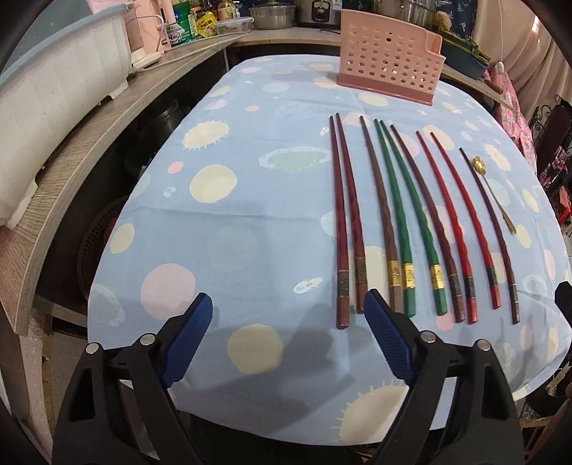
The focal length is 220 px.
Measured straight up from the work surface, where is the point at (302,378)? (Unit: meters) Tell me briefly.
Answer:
The point at (302,378) is 0.000 meters above the work surface.
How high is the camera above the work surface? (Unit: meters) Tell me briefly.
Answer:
The camera is 0.144 meters above the work surface.
